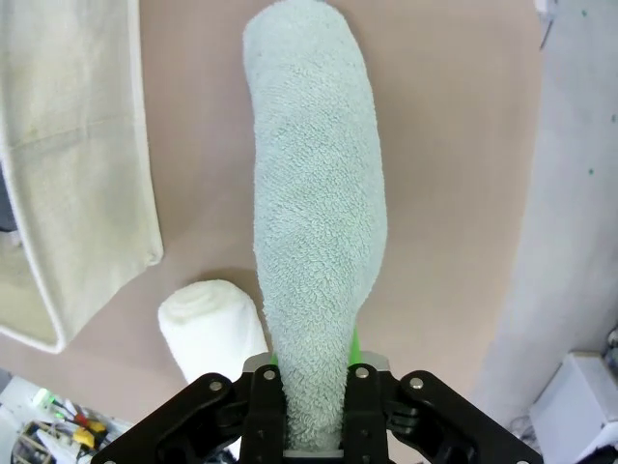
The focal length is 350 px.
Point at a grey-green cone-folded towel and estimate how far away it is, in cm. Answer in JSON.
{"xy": [315, 193], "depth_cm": 12.6}
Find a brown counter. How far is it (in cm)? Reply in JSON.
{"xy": [443, 193], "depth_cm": 26.3}
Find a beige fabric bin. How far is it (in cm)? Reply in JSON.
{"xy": [82, 174], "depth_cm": 20.3}
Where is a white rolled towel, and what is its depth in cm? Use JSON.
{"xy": [211, 329], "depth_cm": 26.7}
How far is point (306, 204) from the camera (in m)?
0.124
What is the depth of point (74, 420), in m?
0.735
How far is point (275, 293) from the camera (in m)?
0.114
